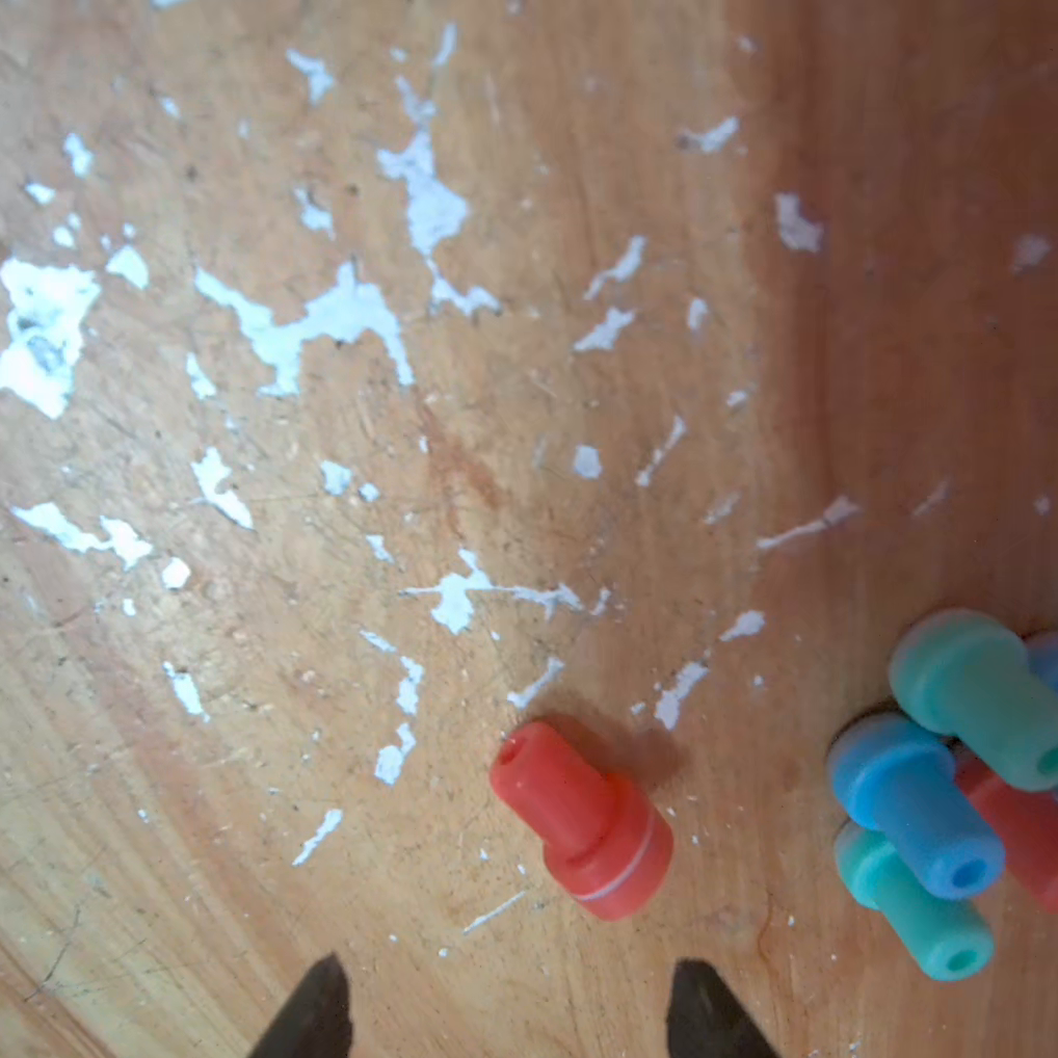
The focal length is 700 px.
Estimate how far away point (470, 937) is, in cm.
18.6
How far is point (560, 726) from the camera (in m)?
0.158
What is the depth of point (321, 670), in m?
0.143
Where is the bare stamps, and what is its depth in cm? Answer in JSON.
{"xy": [987, 701], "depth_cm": 13.9}
